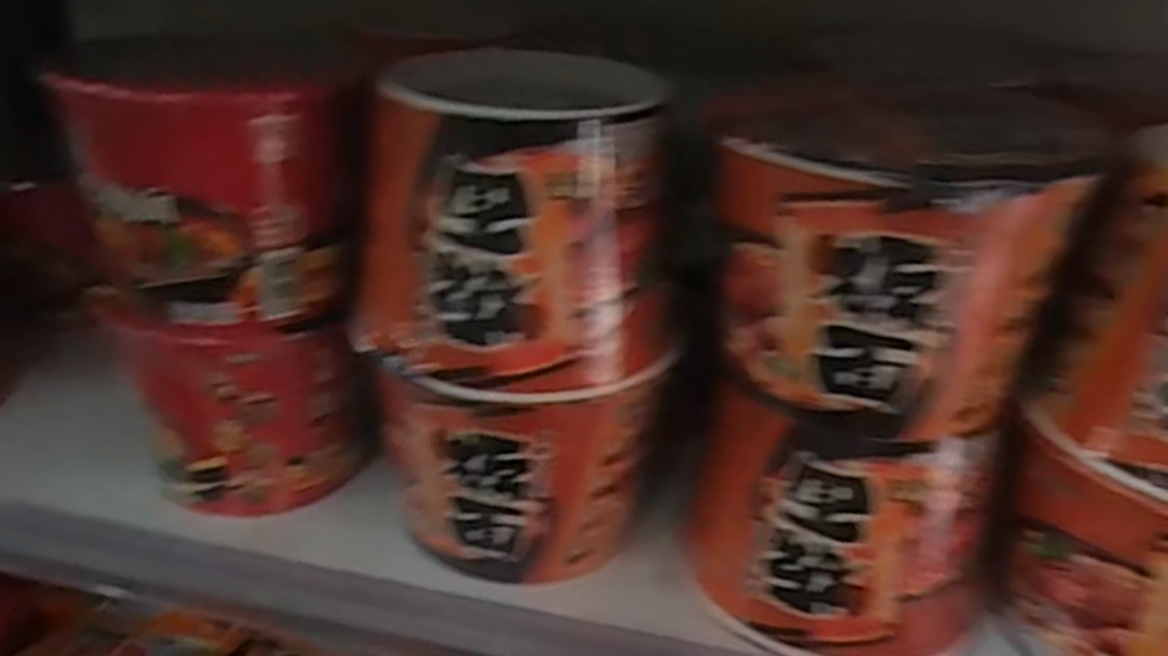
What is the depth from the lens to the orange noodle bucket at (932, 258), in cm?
35.1
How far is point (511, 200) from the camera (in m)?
0.33
